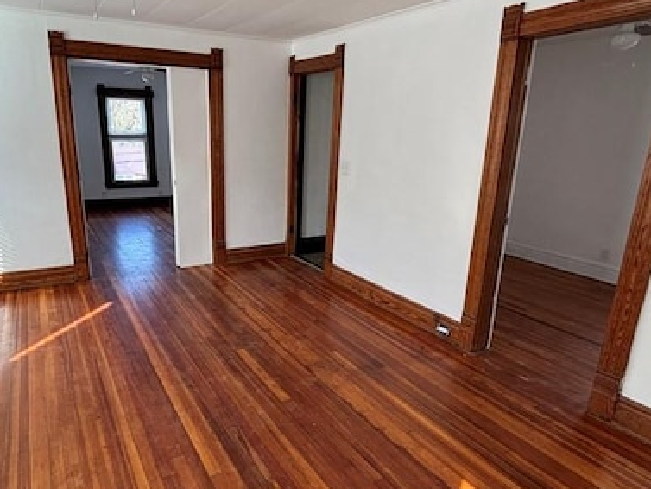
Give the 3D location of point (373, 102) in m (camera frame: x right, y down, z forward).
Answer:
(0.38, -1.25, 4.00)

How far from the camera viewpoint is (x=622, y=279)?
261 centimetres

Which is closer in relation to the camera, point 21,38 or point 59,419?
point 59,419

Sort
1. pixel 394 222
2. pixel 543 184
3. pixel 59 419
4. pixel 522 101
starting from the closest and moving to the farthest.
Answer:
pixel 59 419
pixel 522 101
pixel 394 222
pixel 543 184

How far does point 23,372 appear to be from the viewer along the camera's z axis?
2593 millimetres

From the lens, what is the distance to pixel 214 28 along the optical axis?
424cm

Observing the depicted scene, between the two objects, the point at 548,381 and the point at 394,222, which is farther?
the point at 394,222

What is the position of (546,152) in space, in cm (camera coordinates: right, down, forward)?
(259, -110, 575)

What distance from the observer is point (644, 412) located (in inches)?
100.0

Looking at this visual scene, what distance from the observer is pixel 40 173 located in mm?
3761

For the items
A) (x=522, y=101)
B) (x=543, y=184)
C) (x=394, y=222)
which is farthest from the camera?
(x=543, y=184)

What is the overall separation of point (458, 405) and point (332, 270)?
221cm

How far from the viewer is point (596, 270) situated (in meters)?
5.31

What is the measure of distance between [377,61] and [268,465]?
3308mm

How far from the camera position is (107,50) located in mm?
3874

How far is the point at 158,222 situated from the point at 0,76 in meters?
3.77

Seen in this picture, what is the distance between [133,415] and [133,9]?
317 centimetres

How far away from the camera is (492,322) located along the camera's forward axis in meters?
3.59

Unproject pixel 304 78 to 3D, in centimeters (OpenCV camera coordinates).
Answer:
(-29, -188, 504)

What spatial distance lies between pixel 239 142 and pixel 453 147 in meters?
2.42

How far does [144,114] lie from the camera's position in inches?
315

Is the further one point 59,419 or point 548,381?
point 548,381

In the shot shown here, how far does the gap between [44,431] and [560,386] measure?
10.2 ft
